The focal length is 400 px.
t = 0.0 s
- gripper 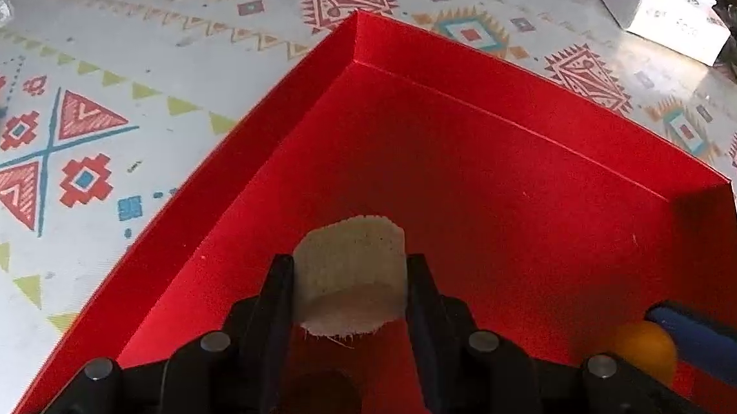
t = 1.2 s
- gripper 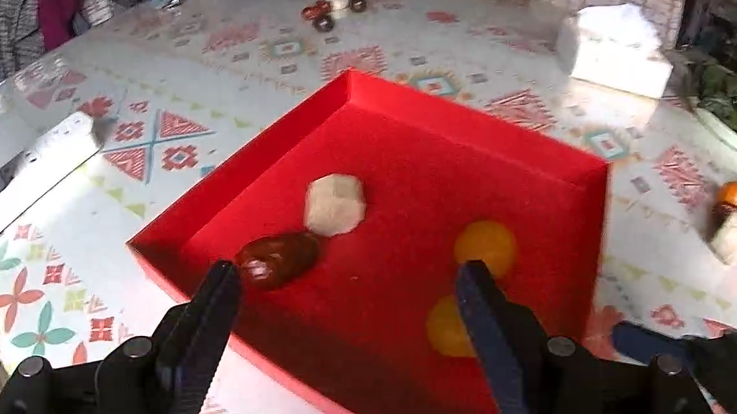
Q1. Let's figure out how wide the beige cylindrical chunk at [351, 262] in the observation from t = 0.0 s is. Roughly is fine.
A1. 0.03m

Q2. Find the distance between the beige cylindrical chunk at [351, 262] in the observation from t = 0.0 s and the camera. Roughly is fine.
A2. 0.10m

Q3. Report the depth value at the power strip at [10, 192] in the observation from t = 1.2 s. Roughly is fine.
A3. 0.24m

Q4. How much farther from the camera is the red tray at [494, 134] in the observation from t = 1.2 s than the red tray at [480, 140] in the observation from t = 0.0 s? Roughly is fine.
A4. 0.11m

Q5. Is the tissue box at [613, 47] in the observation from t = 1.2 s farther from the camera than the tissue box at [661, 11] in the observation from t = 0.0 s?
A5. yes

